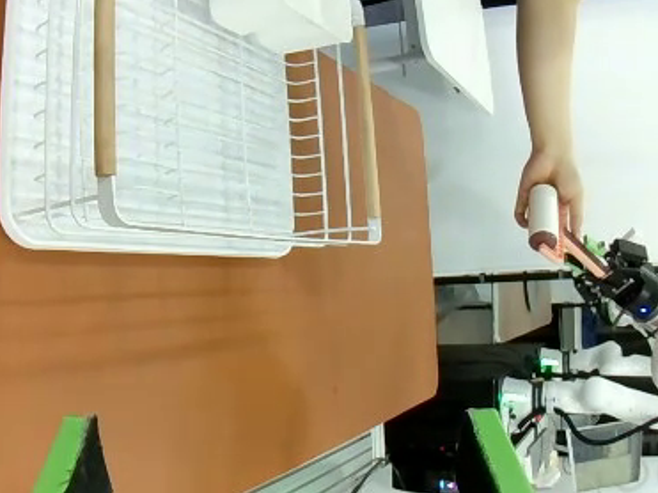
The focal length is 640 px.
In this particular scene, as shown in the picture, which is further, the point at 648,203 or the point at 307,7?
the point at 648,203

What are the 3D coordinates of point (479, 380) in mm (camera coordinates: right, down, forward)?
(493, 431, 2021)

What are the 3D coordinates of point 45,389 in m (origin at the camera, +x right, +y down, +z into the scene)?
(-0.219, 0.112, 0.458)

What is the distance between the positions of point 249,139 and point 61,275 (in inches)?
12.72

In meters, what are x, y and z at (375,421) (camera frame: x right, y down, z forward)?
(0.075, 0.274, 0.986)

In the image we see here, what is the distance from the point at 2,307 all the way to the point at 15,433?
0.313 feet

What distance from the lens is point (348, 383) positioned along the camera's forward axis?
0.919 m

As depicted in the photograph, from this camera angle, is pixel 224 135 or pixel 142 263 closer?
pixel 142 263

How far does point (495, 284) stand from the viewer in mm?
2326

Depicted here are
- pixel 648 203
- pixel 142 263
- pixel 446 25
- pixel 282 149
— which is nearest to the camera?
pixel 142 263

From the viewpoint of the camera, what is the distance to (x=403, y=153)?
1218 mm

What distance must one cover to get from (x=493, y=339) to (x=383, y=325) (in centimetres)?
135.2

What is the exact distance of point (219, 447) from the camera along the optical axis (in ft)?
2.117

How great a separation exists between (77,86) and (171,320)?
0.242 m

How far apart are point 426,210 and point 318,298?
513 mm

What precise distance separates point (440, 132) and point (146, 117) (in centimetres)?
183.5

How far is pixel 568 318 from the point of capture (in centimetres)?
271.3

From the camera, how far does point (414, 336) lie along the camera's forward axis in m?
1.176

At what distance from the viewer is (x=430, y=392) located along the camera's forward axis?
1.217 m

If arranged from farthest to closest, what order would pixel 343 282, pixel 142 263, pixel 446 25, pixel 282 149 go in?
pixel 446 25 → pixel 343 282 → pixel 282 149 → pixel 142 263

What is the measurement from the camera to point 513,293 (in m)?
2.425

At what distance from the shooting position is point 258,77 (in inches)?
30.38

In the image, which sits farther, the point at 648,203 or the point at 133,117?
the point at 648,203
